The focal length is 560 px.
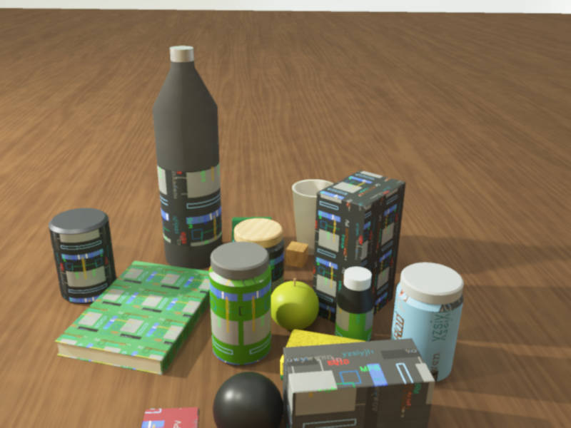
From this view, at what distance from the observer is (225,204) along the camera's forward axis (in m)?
1.039

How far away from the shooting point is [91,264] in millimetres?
713

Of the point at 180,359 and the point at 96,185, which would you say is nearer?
the point at 180,359

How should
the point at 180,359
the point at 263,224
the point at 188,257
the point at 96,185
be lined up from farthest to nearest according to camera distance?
the point at 96,185
the point at 188,257
the point at 263,224
the point at 180,359

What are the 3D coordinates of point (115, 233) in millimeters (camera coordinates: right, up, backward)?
(-282, -33, -924)

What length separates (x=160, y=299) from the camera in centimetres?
71.2

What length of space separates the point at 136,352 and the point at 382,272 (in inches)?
12.30

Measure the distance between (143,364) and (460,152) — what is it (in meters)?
0.978

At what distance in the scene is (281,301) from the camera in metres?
0.666

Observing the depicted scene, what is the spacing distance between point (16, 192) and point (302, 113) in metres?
0.847

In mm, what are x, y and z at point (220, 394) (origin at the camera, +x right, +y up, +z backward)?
(-59, -166, -512)

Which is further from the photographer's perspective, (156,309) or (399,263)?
(399,263)

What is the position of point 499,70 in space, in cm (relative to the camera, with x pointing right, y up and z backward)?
(89.6, 60.0, -233.3)

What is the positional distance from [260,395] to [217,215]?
35.7 centimetres

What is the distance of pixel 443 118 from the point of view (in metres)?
1.628

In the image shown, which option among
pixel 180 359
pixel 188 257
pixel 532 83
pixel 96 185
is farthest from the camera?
pixel 532 83

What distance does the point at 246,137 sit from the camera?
1426mm

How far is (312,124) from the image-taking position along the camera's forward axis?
154.5 cm

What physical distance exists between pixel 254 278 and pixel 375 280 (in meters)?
0.182

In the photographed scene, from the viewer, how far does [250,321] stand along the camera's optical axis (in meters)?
0.601

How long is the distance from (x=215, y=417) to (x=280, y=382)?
11.3cm

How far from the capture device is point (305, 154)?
130.9 centimetres
